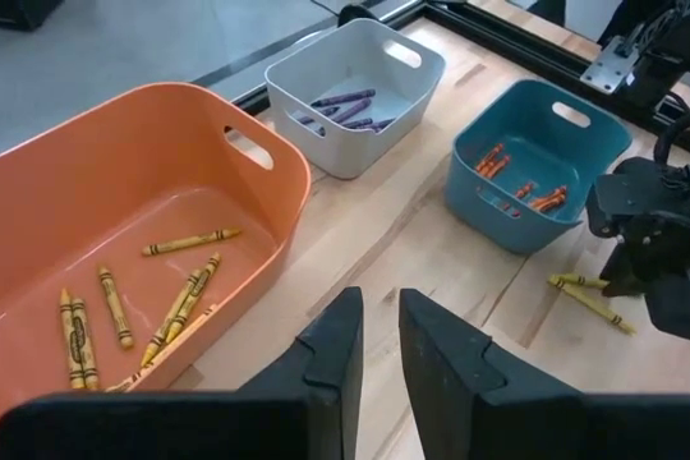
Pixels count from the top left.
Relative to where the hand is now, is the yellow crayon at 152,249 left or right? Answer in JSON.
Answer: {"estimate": "left"}
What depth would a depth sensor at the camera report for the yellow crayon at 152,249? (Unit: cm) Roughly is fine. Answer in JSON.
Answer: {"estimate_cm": 39}
